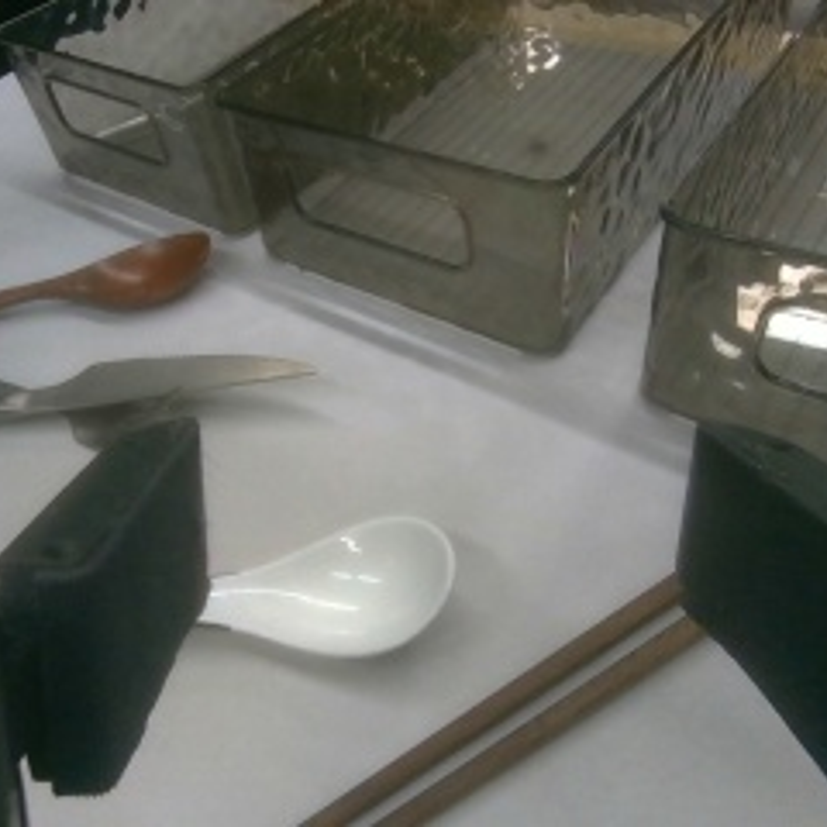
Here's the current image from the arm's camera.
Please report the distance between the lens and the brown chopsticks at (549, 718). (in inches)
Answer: 7.7 in
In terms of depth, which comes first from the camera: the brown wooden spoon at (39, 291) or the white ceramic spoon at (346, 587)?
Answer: The white ceramic spoon
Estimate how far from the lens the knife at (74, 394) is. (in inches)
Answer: 11.5 in
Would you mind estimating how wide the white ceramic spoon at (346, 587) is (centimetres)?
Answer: 3.7 cm
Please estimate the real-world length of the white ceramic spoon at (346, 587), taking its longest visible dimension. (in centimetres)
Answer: 7.1 cm
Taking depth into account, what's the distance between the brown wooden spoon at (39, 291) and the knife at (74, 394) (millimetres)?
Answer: 78 mm
